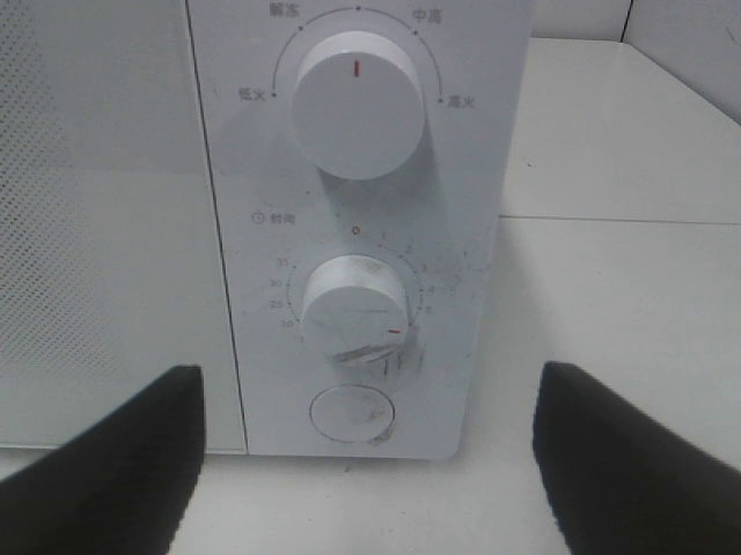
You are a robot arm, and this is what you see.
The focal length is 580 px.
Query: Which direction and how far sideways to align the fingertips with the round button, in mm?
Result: Left 5 millimetres.
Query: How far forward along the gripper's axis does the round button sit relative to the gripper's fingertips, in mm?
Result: 103 millimetres.
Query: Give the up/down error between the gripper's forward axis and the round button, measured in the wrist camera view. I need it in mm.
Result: Down 78 millimetres.
